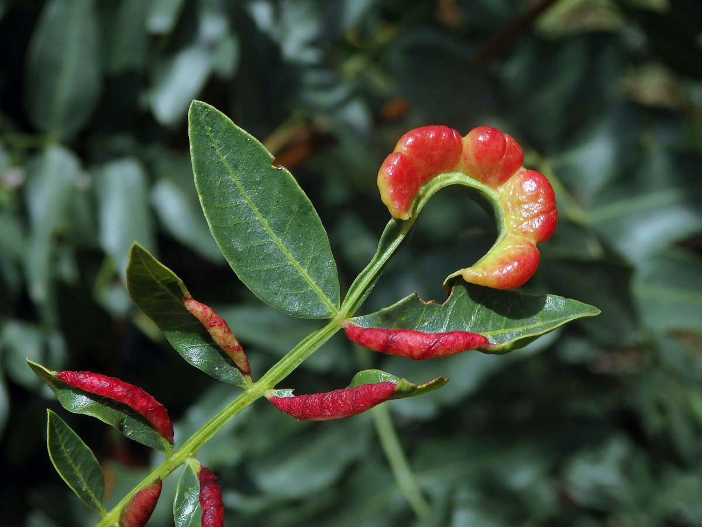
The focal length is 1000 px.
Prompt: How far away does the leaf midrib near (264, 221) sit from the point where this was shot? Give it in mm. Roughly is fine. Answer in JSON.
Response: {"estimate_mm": 174}

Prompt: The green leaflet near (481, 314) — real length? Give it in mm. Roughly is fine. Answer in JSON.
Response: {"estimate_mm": 41}

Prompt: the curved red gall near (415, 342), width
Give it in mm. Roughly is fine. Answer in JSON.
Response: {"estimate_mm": 5}

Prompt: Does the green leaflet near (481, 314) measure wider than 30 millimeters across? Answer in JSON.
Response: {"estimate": false}

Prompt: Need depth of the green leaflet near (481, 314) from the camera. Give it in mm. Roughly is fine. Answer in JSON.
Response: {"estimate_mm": 170}

